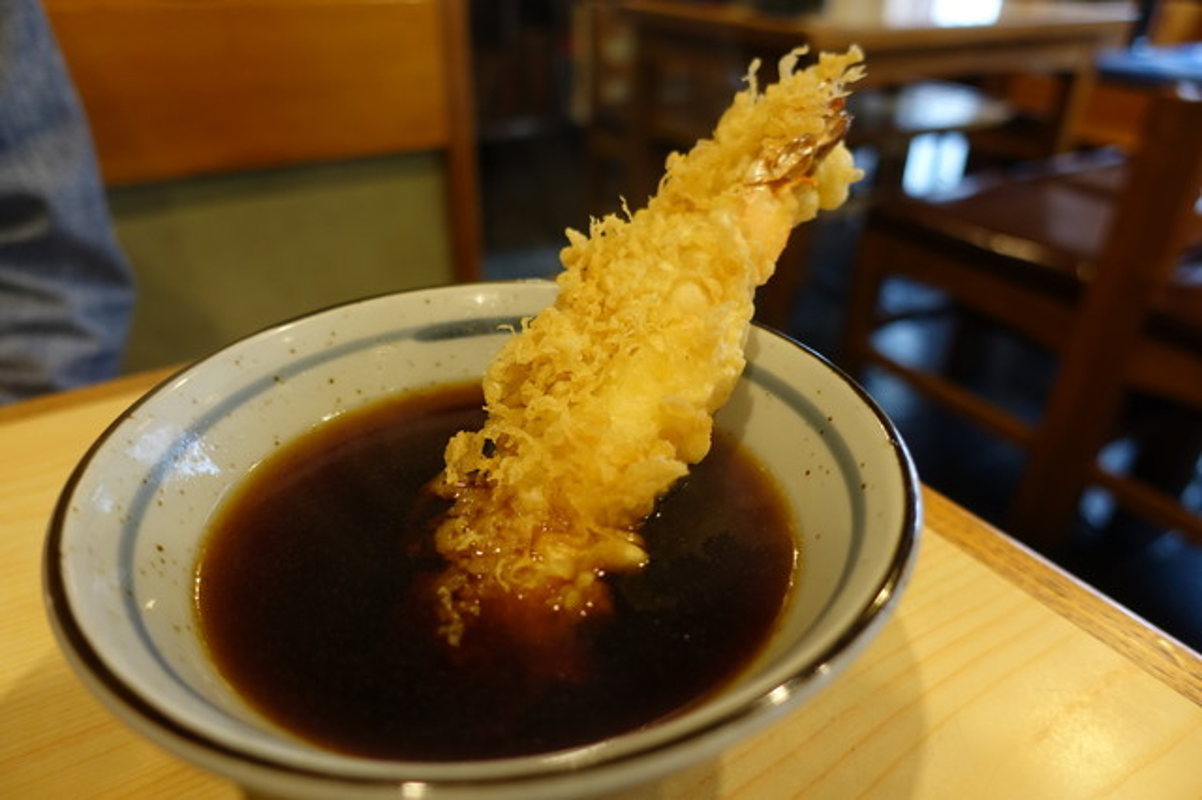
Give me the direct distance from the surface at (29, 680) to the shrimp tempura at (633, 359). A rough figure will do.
99 mm.
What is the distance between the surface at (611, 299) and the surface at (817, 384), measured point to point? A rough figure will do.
35 mm.
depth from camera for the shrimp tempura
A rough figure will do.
164 mm.
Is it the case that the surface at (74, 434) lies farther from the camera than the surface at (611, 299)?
Yes.
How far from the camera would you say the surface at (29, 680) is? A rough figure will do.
156 mm.
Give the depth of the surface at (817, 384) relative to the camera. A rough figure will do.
161 mm.
